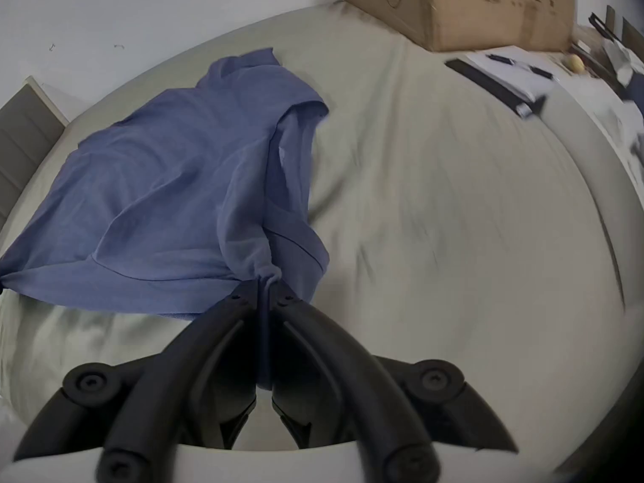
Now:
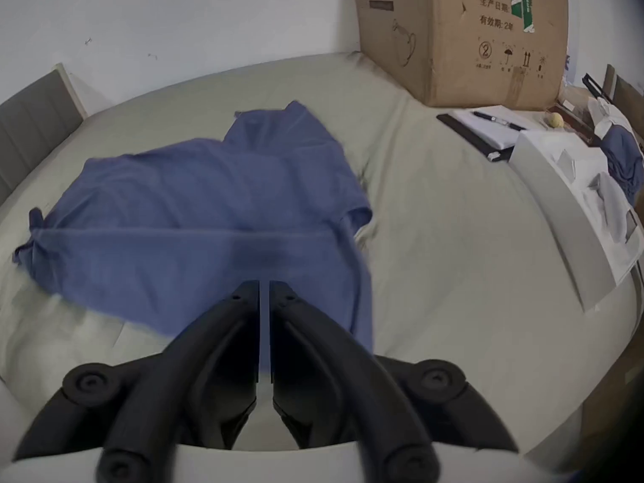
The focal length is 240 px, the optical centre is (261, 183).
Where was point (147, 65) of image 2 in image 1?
[116, 57]
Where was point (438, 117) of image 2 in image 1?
[447, 64]
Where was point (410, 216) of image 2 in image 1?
[432, 209]
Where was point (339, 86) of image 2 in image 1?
[323, 40]
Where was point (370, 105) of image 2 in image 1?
[362, 56]
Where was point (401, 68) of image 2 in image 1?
[393, 10]
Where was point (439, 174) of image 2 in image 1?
[462, 139]
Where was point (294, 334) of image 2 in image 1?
on the gripper
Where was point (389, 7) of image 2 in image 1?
out of view
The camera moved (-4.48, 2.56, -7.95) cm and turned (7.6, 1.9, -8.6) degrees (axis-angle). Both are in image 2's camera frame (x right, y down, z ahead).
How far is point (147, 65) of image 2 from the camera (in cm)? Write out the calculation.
Match in image 1: (116, 57)
Lens distortion: too large to triangulate
Depth ≈ 99.0 cm
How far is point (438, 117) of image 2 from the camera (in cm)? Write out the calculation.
Match in image 1: (447, 64)
Lens distortion: too large to triangulate
Depth ≈ 38.8 cm
